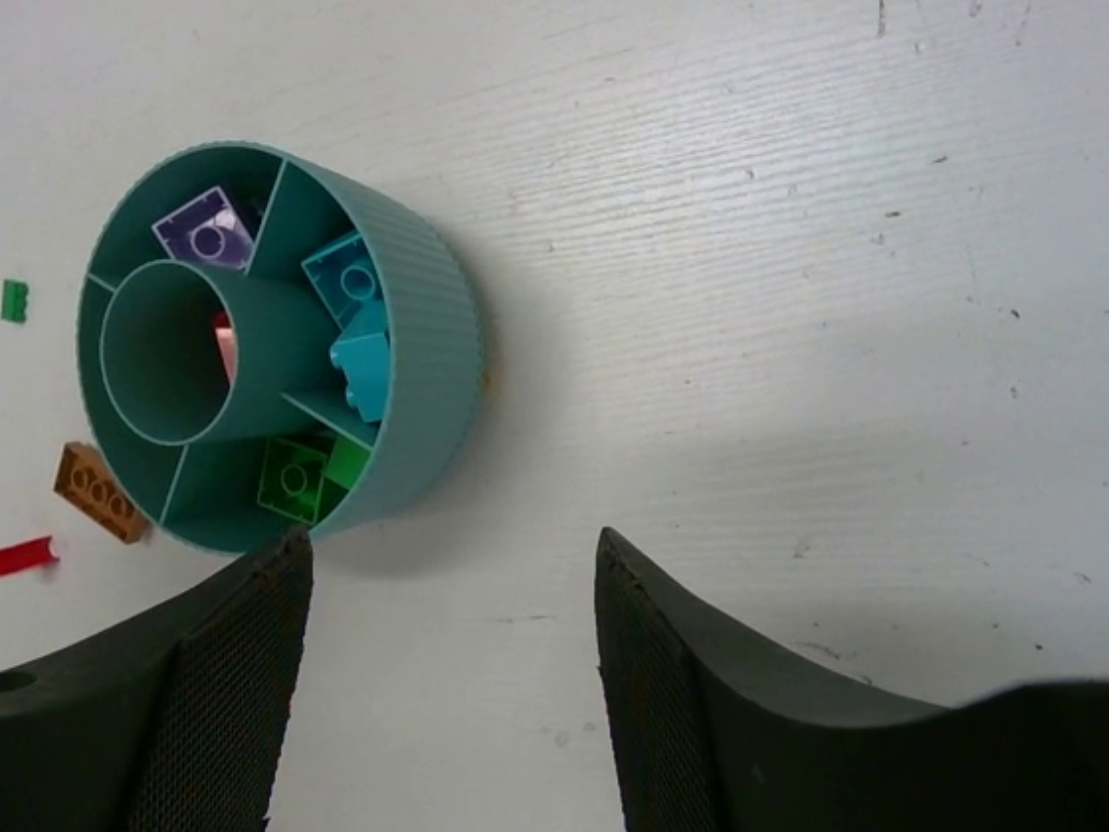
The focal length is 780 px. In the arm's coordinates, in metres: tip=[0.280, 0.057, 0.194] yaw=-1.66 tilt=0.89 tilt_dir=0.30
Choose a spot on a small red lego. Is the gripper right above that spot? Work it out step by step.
Small red lego: pixel (28, 555)
Where the gripper would land: (658, 465)
Offset right in the image ≈ -0.369 m
Offset up in the image ≈ -0.071 m
Image right, in the arm's axes = (cos(yaw), sin(yaw)) = (cos(-1.66), sin(-1.66)) = (-0.089, -0.996)
Image up, in the arm's axes = (-sin(yaw), cos(yaw)) = (0.996, -0.089)
Move = offset right * image right + offset up * image up = -0.369 * (-0.089, -0.996) + (-0.071) * (0.996, -0.089) = (-0.038, 0.374) m
Target = tip + move = (0.280, 0.057) + (-0.038, 0.374) = (0.242, 0.431) m
Length of the move = sqrt((-0.038)^2 + 0.374^2) = 0.376 m
Lined up (within 0.02 m)? 0.376 >= 0.02, so no
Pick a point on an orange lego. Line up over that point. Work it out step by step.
Orange lego: pixel (84, 484)
Where the gripper would land: (658, 465)
Offset right in the image ≈ -0.326 m
Offset up in the image ≈ -0.026 m
Image right, in the arm's axes = (cos(yaw), sin(yaw)) = (cos(-1.66), sin(-1.66)) = (-0.089, -0.996)
Image up, in the arm's axes = (-sin(yaw), cos(yaw)) = (0.996, -0.089)
Move = offset right * image right + offset up * image up = -0.326 * (-0.089, -0.996) + (-0.026) * (0.996, -0.089) = (0.003, 0.327) m
Target = tip + move = (0.280, 0.057) + (0.003, 0.327) = (0.283, 0.384) m
Length of the move = sqrt(0.003^2 + 0.327^2) = 0.327 m
Already lined up (within 0.02 m)? 0.327 >= 0.02, so no
